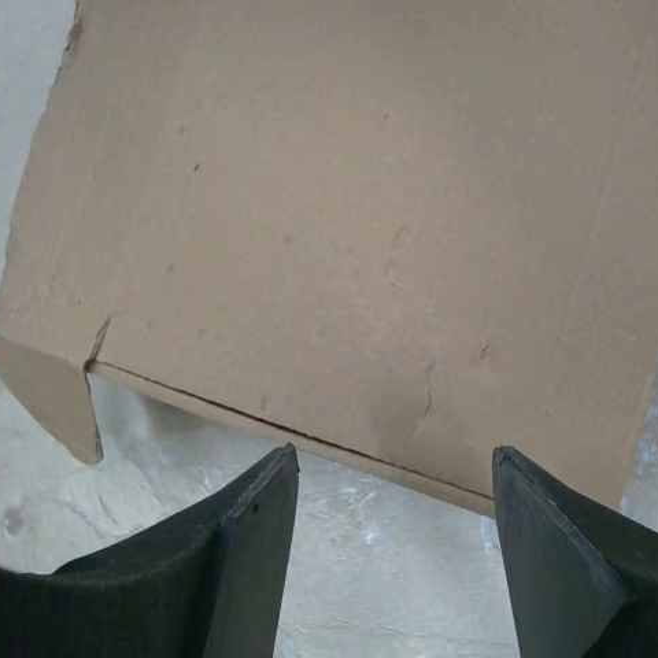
how much to nudge the hand left or right for the cardboard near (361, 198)
No need to be exact. Use a full sentence.
The off-center distance of the cardboard from the gripper centerline is 1 cm to the left.
Would moving the gripper 10 cm in its pointing direction leave it still before the cardboard? Write 1 for yes and 0 for no.
0
